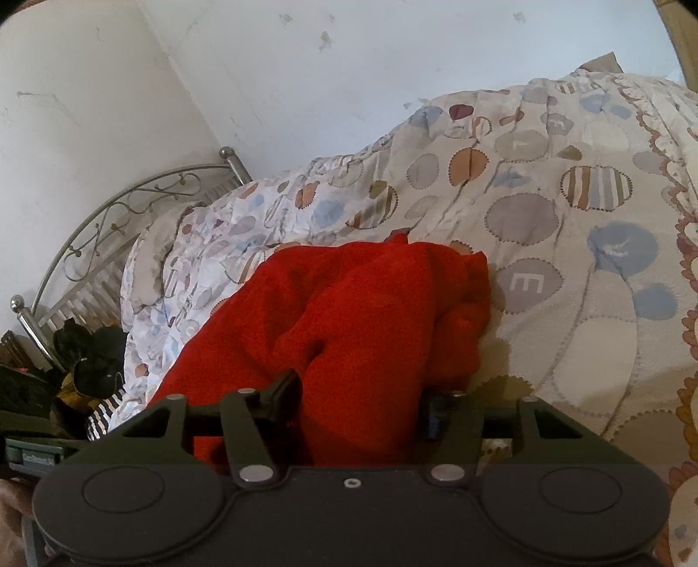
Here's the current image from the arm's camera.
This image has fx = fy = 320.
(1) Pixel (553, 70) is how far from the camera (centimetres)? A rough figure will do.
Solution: Maybe 77 centimetres.
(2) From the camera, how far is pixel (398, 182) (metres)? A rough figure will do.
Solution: About 0.44 metres from the camera.
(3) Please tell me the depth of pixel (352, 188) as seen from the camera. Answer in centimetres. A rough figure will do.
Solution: Its depth is about 49 centimetres.
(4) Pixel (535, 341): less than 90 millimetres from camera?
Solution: no
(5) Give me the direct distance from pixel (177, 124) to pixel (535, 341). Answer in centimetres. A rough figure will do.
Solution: It's about 202 centimetres.
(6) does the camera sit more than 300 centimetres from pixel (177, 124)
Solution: no
